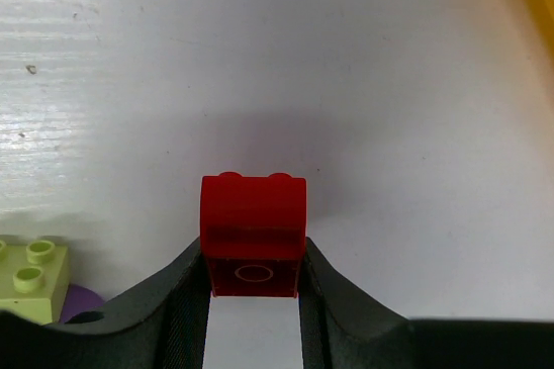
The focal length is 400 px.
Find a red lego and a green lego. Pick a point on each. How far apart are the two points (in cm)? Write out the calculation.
Red lego: pixel (254, 215), depth ≈ 11.4 cm
Green lego: pixel (22, 279), depth ≈ 13.1 cm
Difference across the image ≈ 8.1 cm
Depth difference = 13.1 - 11.4 = 1.7 cm
Distance = √(difference across the image² + depth difference²) = √(8.1² + 1.7²) = 8.3 cm
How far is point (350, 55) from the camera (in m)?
0.147
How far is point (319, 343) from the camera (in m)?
0.086
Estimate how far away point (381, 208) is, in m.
0.182
